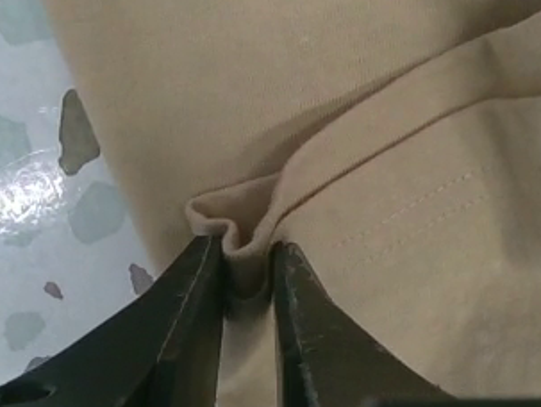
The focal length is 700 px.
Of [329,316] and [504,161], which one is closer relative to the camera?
[329,316]

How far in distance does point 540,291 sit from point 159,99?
0.323 feet

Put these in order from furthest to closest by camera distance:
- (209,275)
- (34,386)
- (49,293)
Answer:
(49,293), (209,275), (34,386)

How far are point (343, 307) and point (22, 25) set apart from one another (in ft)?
0.303

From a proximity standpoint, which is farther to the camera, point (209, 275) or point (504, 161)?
point (504, 161)

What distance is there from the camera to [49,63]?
143 mm

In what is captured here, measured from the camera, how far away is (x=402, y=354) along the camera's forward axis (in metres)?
0.169

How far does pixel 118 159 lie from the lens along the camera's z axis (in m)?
0.149

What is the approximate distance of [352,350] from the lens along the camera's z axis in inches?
3.48

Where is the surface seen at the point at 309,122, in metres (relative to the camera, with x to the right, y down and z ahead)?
(0.008, -0.018, 0.149)

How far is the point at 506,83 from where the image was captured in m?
0.140

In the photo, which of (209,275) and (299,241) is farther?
(299,241)

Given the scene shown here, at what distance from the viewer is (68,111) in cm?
14.7

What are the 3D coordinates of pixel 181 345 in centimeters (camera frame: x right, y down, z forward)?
(-1.1, 1.8, 9.1)

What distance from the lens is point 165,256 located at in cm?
15.9

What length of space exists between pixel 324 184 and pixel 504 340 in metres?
0.060

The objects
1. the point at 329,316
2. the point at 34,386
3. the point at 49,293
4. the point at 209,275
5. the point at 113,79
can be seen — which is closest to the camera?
the point at 34,386

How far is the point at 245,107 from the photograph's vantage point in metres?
0.147

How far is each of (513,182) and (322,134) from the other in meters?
0.043

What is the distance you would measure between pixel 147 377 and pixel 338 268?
0.083 m

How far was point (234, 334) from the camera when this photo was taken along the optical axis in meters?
0.158

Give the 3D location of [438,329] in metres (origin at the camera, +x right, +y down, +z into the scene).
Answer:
(0.040, 0.030, 0.168)

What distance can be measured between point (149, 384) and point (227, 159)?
79mm
